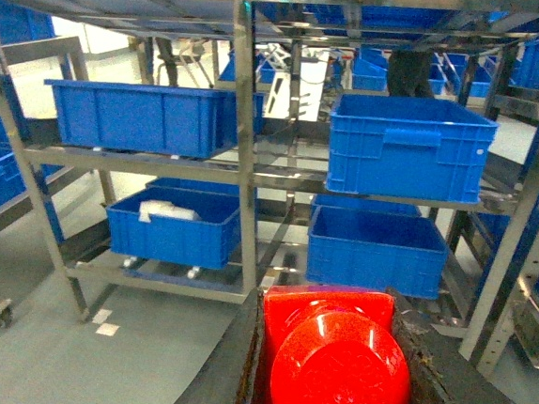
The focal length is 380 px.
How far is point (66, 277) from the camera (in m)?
1.270
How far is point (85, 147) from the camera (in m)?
1.084
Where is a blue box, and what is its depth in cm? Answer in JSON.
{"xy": [394, 146], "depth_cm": 74.9}
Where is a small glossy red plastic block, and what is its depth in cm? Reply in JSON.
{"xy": [336, 365], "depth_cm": 6.9}
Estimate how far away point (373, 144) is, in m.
0.754
